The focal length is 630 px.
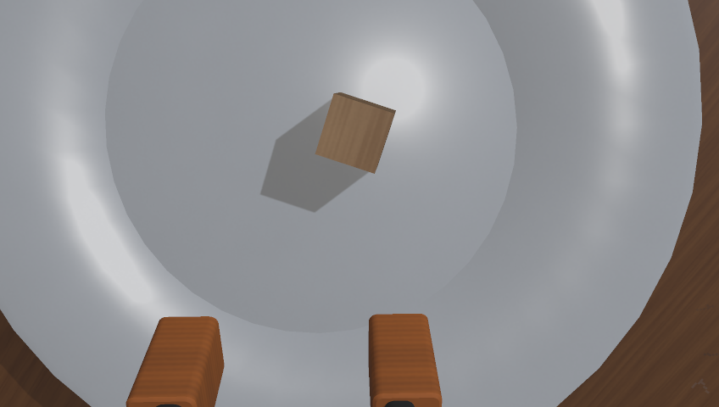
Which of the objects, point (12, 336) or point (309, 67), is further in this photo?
point (12, 336)

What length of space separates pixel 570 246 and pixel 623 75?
0.163ft

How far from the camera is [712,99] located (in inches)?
7.15

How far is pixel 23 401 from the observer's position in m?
0.220

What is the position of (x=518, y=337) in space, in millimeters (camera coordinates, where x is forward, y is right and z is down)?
(188, 48, 40)

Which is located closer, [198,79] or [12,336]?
[198,79]

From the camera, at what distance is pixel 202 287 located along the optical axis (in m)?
0.202

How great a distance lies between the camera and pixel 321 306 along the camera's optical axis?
0.199 metres

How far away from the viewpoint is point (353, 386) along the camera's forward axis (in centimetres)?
19.7

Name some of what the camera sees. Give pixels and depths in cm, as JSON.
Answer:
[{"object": "cube", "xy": [355, 131], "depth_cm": 17.0}, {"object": "plate", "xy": [303, 247], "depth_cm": 19.6}]

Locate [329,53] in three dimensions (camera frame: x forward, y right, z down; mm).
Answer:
(184, -9, -44)

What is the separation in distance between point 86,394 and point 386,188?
11.6 centimetres

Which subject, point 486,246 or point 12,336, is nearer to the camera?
point 486,246

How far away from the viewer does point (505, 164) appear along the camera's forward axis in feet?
0.610

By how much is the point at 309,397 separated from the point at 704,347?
0.409 ft

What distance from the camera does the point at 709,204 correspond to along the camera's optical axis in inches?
7.38

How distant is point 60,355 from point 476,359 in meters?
0.130

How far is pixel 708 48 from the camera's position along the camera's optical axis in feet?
0.587
